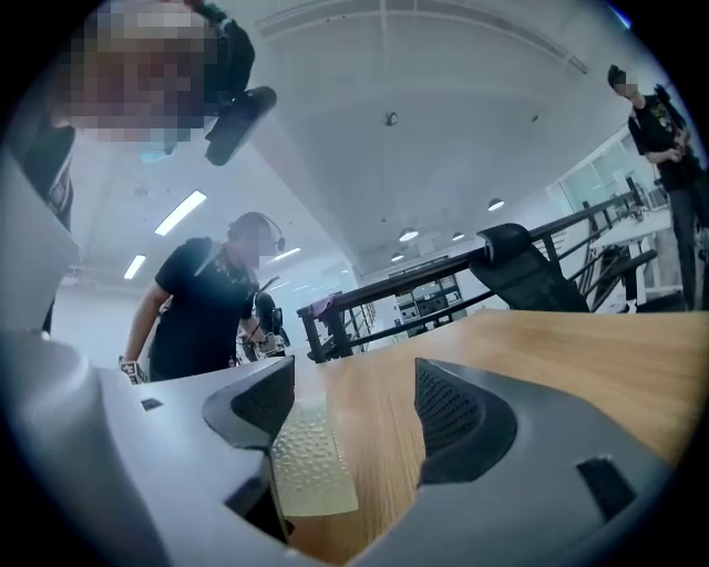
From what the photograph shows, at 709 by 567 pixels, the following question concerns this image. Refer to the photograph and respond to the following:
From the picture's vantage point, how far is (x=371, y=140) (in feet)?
7.665

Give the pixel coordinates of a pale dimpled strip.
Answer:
(311,459)

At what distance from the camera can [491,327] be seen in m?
0.418

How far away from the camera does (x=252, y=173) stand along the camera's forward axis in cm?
240.2

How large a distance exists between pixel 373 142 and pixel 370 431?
3.396 meters

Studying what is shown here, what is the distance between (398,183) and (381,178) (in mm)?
480

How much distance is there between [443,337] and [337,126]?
292.8 centimetres

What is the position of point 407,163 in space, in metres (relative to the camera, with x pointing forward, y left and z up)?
(2.975, -1.060, 2.398)

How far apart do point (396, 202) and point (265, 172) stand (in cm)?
317.8

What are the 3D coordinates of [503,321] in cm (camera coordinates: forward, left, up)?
(41.0, -45.8, -13.3)

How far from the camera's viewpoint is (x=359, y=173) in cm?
300.1

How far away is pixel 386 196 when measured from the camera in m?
3.880

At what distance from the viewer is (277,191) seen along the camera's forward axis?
305.2 centimetres

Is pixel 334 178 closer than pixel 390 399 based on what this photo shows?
No

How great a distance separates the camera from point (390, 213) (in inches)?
180.88

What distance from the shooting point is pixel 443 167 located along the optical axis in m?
3.196

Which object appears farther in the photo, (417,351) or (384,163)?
(384,163)

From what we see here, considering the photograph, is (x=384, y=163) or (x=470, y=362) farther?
(x=384, y=163)
